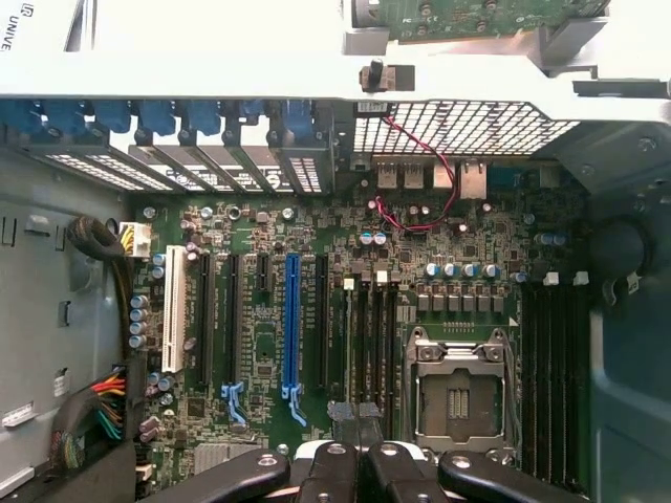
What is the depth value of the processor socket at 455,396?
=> ~285 mm
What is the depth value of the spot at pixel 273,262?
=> ~295 mm
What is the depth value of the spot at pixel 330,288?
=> ~292 mm
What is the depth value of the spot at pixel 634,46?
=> ~315 mm
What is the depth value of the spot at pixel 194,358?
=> ~291 mm
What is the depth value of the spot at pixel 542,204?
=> ~294 mm
